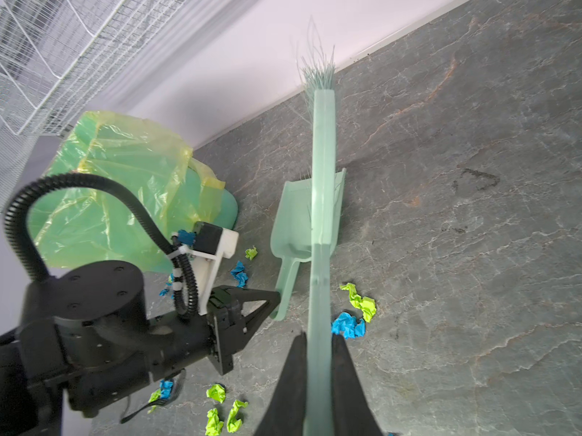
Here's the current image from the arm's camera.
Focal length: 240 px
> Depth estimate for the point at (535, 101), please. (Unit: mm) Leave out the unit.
262
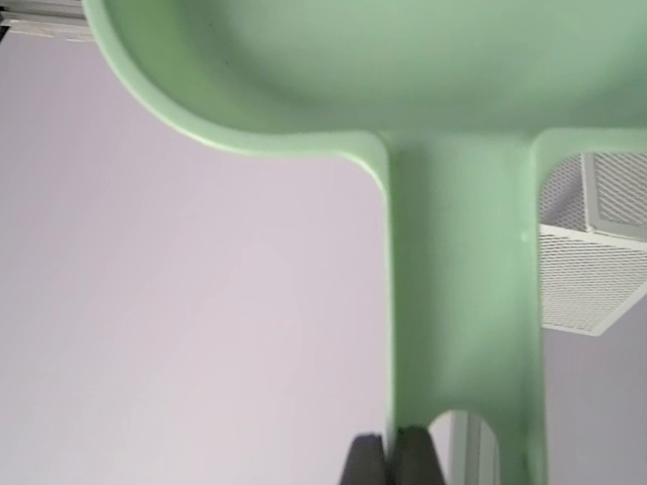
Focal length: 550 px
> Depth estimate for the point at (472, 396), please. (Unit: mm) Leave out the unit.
99
